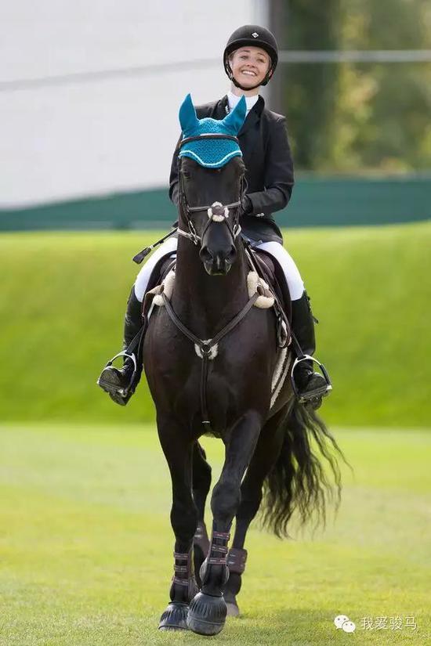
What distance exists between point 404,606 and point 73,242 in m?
30.7

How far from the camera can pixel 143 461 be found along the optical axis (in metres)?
29.7

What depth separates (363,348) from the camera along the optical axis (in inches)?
1556

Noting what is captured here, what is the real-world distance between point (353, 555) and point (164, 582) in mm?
2774

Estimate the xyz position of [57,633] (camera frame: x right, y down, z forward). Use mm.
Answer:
(-823, 1621, 12867)

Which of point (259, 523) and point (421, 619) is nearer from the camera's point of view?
point (421, 619)

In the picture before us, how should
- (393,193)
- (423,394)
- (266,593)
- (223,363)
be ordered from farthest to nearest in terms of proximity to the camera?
1. (393,193)
2. (423,394)
3. (266,593)
4. (223,363)

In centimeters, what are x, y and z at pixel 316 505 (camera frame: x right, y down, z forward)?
(71, 130, 1753)

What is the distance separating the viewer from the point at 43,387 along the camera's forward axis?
39.2m

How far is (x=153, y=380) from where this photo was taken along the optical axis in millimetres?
13570

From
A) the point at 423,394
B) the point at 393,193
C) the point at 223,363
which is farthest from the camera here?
the point at 393,193

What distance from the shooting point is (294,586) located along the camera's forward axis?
1653 cm

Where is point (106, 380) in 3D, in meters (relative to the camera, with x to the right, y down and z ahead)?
(-0.65, 0.35, 14.73)

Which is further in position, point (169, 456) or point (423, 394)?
point (423, 394)

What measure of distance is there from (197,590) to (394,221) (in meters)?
33.5

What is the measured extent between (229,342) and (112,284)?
29.8 metres

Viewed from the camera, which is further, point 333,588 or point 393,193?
point 393,193

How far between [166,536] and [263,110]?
680 cm

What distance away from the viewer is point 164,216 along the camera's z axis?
4803cm

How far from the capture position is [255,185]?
14.6 metres

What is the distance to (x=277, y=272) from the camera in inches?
581

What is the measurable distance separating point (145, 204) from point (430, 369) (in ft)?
38.4

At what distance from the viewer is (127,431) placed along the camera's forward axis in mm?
35875
